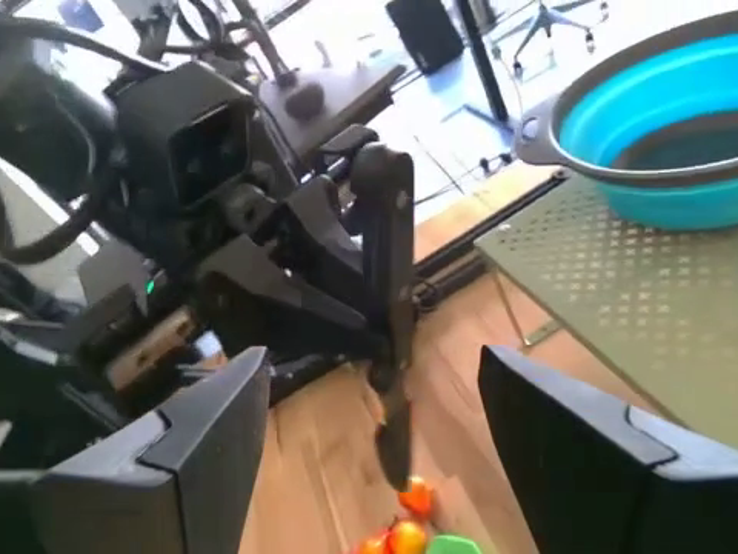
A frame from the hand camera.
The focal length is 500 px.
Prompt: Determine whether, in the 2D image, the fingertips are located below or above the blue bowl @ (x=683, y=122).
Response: Below.

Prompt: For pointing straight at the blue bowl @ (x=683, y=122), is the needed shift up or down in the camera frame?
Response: Up.

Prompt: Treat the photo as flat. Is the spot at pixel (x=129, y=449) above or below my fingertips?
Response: Below.

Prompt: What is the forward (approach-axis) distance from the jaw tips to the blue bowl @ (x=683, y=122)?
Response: About 13.4 inches.

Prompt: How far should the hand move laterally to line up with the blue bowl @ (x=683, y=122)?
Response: 11.2 inches to the right.

